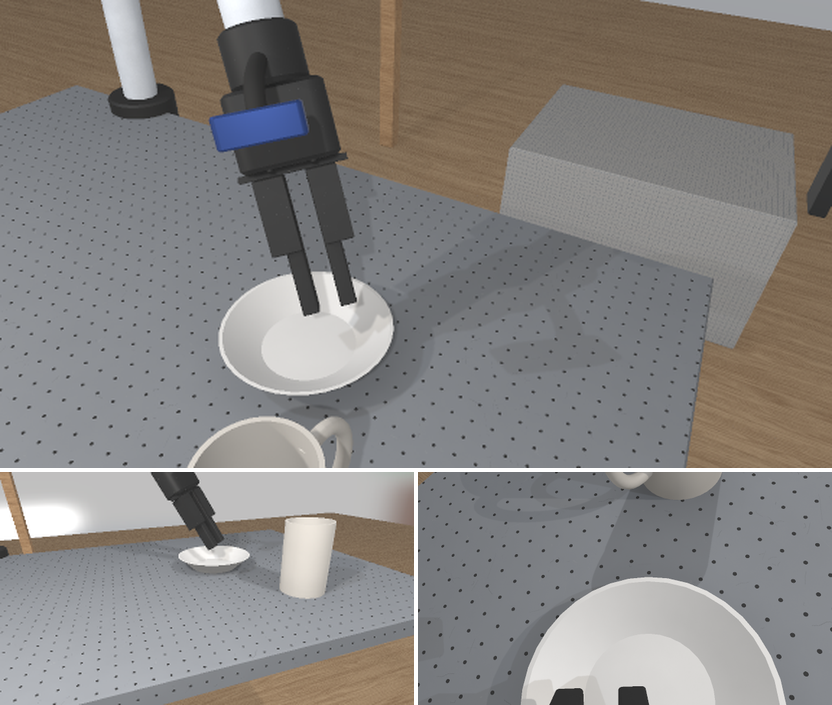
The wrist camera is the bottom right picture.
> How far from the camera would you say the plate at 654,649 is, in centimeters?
18.4
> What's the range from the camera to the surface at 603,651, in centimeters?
18.9
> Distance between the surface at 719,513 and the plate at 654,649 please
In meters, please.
0.117
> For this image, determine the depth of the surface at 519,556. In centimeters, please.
23.5
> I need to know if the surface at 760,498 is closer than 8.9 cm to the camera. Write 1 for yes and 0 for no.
0
